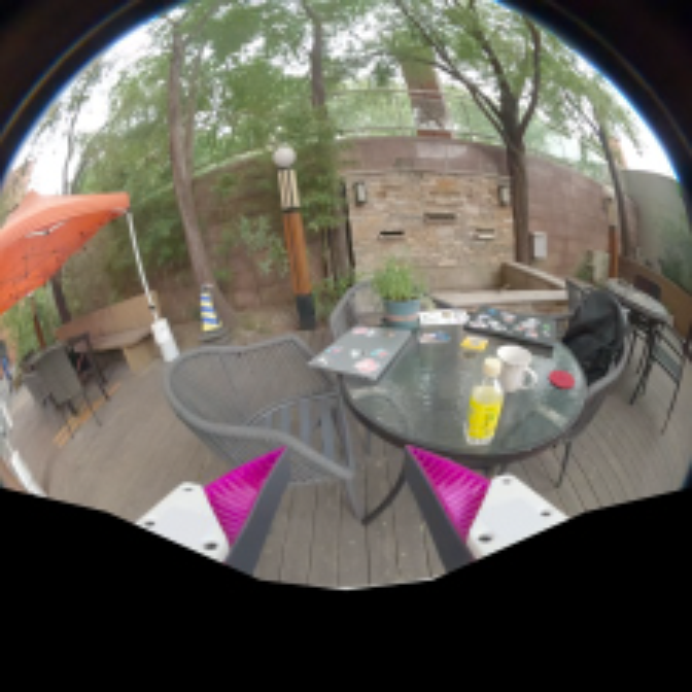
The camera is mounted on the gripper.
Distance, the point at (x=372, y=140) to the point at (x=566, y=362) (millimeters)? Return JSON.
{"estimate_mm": 3571}
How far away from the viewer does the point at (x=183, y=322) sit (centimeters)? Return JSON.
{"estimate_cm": 344.2}
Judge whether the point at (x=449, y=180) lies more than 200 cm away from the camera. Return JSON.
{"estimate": true}
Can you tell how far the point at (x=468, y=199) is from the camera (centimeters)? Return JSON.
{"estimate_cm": 309.3}
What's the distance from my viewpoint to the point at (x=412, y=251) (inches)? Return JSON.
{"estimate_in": 137.6}
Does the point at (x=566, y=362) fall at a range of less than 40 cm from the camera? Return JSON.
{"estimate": false}
